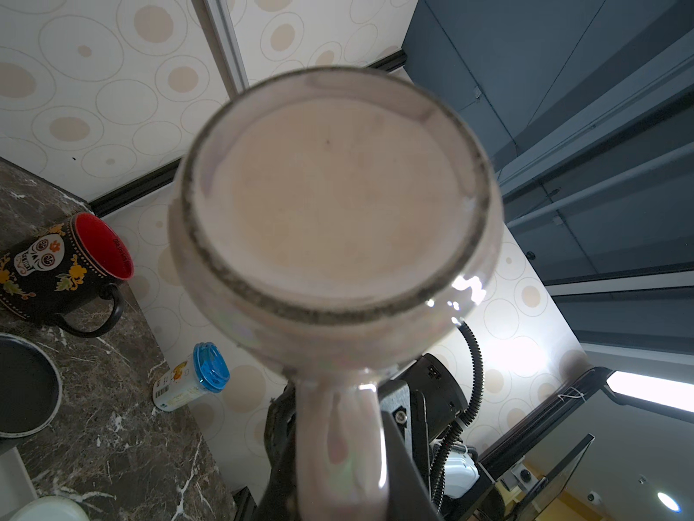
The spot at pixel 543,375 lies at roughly 0.803 m from the camera.
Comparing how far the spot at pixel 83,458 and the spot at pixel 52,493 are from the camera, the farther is the spot at pixel 83,458.
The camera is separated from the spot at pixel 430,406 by 0.261 m.
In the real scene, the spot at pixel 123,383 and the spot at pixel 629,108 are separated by 2.839 m, point to point.
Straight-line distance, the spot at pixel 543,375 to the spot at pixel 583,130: 2.143 m.
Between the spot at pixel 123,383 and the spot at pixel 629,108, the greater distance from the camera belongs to the spot at pixel 629,108.
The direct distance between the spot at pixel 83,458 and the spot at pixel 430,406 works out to 0.414 m.
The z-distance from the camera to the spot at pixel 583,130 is 2.149 m.
